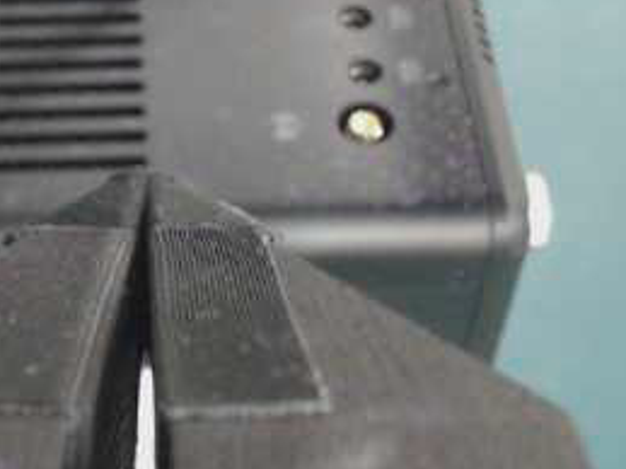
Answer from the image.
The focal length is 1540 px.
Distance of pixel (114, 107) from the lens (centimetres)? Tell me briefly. Approximately 29.9cm.
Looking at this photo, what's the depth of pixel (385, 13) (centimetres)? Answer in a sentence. The depth is 31.9cm.
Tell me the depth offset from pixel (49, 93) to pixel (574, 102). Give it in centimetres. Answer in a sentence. My estimate is 28.1cm.
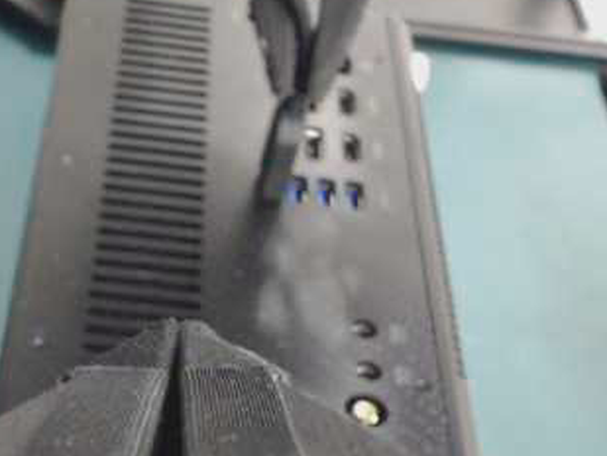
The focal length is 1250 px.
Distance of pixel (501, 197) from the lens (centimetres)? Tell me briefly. Approximately 73.4cm.
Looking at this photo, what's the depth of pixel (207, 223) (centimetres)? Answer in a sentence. The depth is 35.8cm.
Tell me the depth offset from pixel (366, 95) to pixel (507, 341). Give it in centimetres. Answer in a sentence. My estimate is 22.1cm.
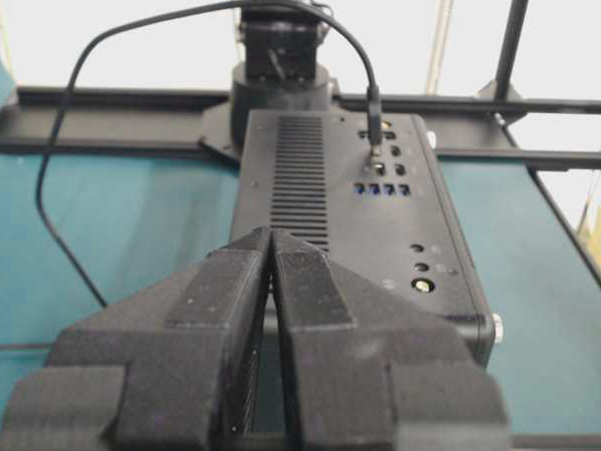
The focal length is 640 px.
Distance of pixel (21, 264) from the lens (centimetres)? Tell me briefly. Approximately 60.8cm.
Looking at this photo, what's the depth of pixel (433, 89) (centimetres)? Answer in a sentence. The depth is 124.2cm.
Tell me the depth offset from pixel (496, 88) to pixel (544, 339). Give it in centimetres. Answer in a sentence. My estimate is -42.1cm.
